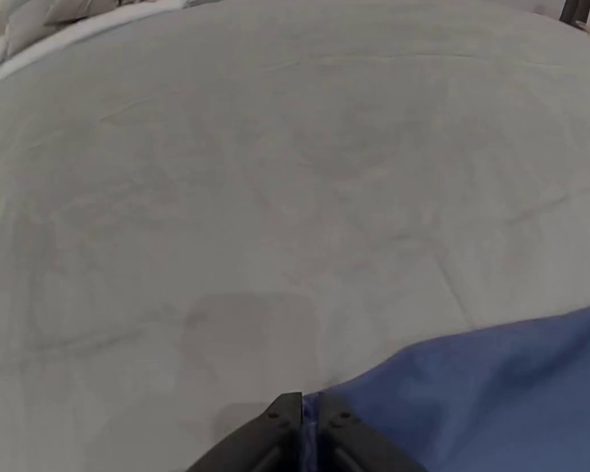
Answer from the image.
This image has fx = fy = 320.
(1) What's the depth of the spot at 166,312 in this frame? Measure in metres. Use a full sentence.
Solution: The spot at 166,312 lies at roughly 0.130m from the camera.
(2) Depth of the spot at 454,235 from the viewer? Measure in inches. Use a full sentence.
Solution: In this image, the depth of the spot at 454,235 is roughly 5.8in.
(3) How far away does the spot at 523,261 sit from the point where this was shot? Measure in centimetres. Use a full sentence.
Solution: The spot at 523,261 is at a depth of 13.8cm.
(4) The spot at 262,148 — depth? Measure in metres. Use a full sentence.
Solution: From the viewpoint of this photo, the spot at 262,148 is 0.191m away.
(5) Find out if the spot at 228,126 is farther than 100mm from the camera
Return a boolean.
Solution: true
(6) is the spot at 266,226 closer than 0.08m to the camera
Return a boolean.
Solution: false
